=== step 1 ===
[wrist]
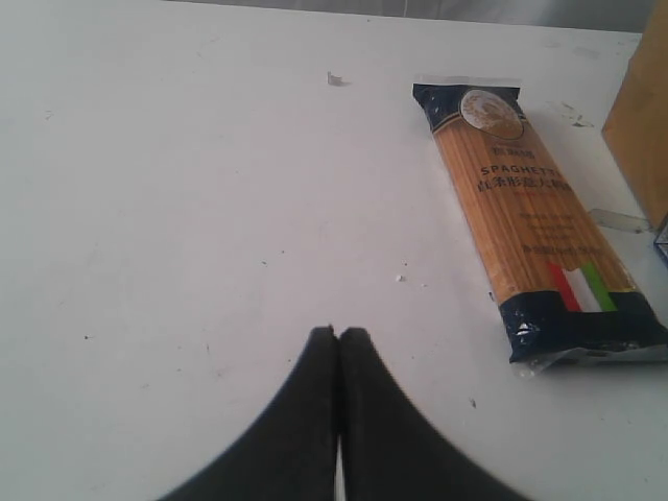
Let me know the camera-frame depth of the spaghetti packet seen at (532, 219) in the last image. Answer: Approximately 35.8 centimeters
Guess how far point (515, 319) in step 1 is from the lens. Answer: Approximately 31.2 centimeters
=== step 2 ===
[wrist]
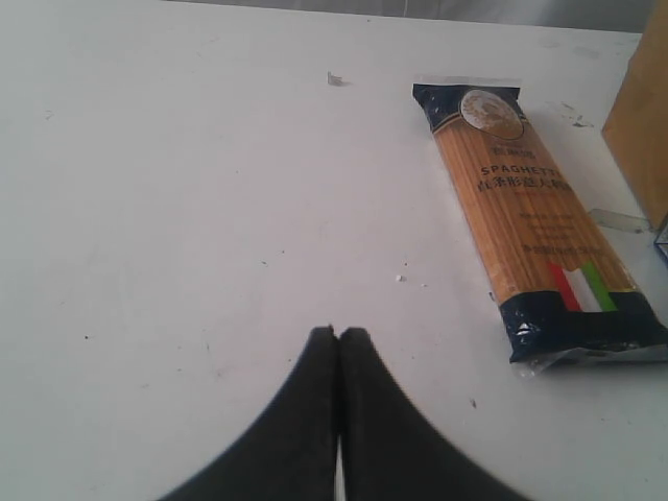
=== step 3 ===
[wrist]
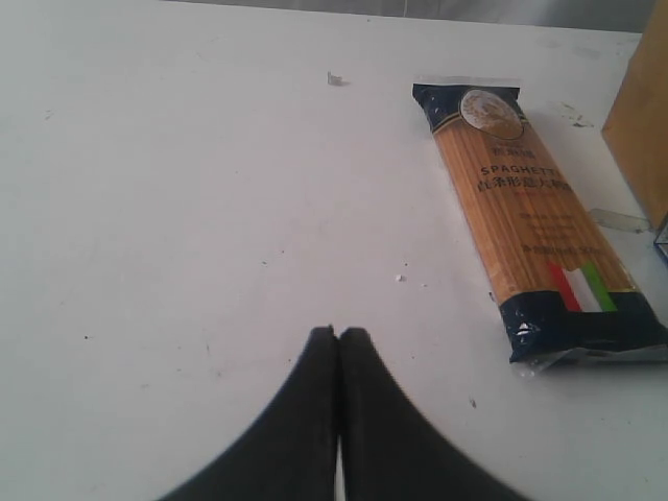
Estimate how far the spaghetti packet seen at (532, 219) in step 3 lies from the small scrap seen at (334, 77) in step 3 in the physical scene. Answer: Approximately 30.8 centimeters
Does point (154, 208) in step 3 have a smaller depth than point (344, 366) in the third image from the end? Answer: No
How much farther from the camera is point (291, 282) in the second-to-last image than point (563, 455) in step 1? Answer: 7.4 centimeters
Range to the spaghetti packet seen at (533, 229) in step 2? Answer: Approximately 35.2 centimeters
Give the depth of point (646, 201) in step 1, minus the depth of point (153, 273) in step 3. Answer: 9.4 centimeters
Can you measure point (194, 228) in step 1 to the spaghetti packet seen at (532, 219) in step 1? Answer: Approximately 24.0 centimeters
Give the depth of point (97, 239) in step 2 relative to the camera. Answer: Approximately 35.8 centimeters
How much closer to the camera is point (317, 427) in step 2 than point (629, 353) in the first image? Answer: 22.5 centimeters
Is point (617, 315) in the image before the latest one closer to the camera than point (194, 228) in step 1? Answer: Yes
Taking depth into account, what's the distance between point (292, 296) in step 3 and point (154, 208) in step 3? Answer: Approximately 13.4 centimeters
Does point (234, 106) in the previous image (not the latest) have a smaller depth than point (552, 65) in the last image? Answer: Yes
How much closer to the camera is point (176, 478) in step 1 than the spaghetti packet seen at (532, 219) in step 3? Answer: 11.3 centimeters
